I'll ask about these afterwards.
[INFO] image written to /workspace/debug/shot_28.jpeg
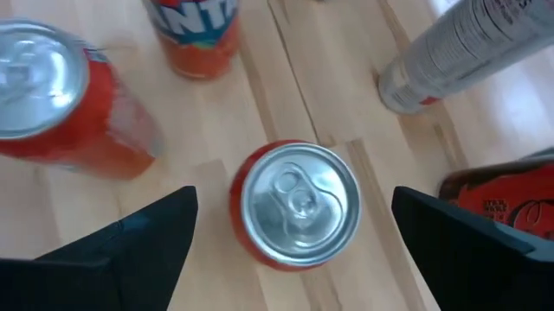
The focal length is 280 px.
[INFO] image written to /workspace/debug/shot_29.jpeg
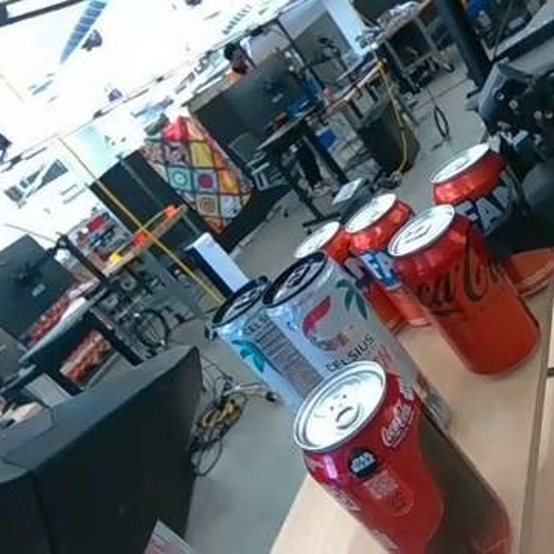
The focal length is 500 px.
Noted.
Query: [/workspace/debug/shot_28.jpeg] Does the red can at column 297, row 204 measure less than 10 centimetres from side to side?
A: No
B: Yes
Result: B: Yes
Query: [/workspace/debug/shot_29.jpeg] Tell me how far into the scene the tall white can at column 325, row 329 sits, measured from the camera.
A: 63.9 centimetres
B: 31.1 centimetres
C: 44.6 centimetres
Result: B: 31.1 centimetres
